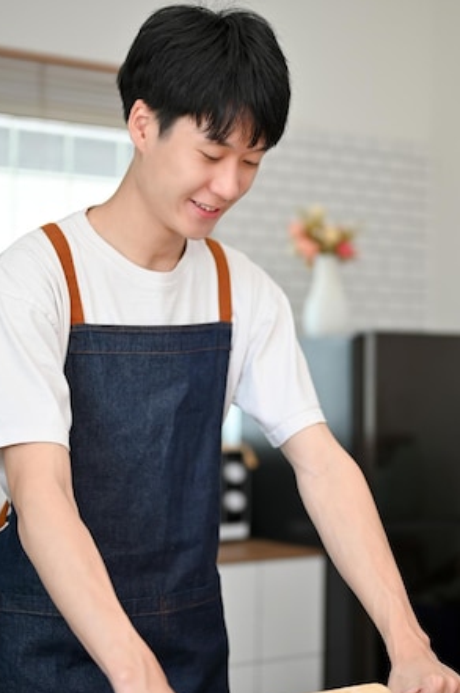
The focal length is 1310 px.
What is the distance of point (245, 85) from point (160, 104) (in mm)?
123

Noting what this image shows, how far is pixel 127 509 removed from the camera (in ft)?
6.43

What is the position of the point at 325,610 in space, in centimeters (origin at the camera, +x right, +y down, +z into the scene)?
(31, 86, 423)

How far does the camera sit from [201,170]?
1.80 metres

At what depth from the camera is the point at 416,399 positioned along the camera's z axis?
4126mm

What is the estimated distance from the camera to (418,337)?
4.12 meters

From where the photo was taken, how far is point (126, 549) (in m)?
1.95

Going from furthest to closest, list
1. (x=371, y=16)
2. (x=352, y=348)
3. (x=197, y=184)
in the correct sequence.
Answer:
(x=371, y=16) → (x=352, y=348) → (x=197, y=184)

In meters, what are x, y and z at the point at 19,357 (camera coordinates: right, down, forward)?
(-0.28, 0.01, 1.74)

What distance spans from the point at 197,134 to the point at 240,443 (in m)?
2.81

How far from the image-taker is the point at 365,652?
161 inches

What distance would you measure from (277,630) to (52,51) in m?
1.98

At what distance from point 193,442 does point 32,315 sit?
37 cm

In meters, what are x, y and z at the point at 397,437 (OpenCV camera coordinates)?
(0.53, 0.29, 4.10)

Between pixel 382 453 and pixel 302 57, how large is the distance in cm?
156

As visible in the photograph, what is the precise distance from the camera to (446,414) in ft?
13.7

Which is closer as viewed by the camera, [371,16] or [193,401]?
[193,401]

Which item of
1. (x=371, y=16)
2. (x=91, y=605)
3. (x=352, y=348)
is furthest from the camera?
(x=371, y=16)

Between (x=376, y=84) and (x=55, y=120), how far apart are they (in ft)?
4.38

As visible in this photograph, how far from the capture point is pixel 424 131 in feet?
16.9

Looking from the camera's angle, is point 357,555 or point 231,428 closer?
point 357,555

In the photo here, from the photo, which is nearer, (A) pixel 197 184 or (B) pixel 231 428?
(A) pixel 197 184

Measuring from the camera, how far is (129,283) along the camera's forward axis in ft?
6.56
